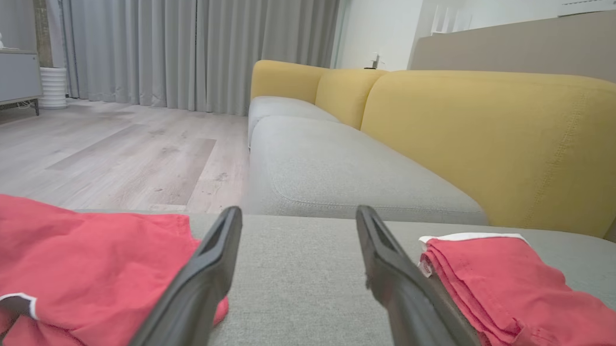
Q1. What's the depth to the point at (468, 176) (inches)? Use a full sentence.
A1. From the lens, the point at (468, 176) is about 34 in away.

Q2. What's the depth to the point at (205, 130) (inches)? Use a full sentence.
A2. From the lens, the point at (205, 130) is about 101 in away.

Q3. What's the depth to the point at (266, 76) (inches)? Use a full sentence.
A3. From the lens, the point at (266, 76) is about 108 in away.

Q4. What's the depth to the point at (402, 309) (inches)? Use a full sentence.
A4. From the lens, the point at (402, 309) is about 3 in away.

Q5. What's the depth to the point at (385, 158) (inches)? Use a full sentence.
A5. From the lens, the point at (385, 158) is about 37 in away.

Q6. What's the depth to the point at (401, 22) (inches)? Use a full sentence.
A6. From the lens, the point at (401, 22) is about 78 in away.

Q7. What distance is the point at (356, 292) from the camera at (inches)? Use a full sentence.
A7. The point at (356, 292) is at a depth of 11 in.

